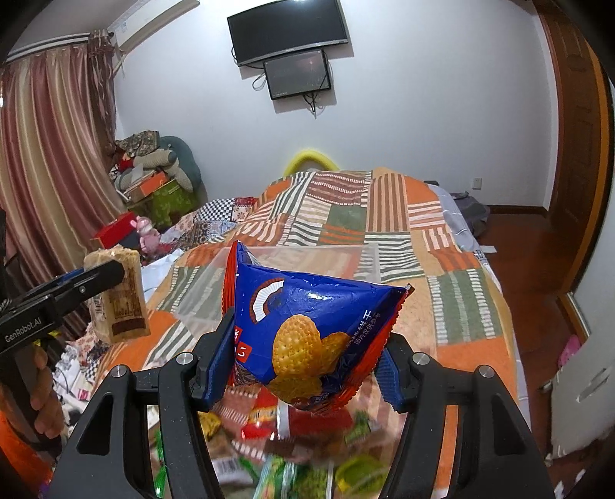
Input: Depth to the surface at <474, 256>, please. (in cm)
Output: approximately 32.1 cm
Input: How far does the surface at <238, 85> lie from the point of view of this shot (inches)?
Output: approximately 50.4 in
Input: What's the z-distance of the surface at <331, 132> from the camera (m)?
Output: approximately 1.406 m
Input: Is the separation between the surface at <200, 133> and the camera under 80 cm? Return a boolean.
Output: false
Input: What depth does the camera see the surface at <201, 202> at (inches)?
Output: approximately 73.9 in
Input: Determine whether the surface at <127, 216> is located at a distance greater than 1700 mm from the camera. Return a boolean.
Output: false
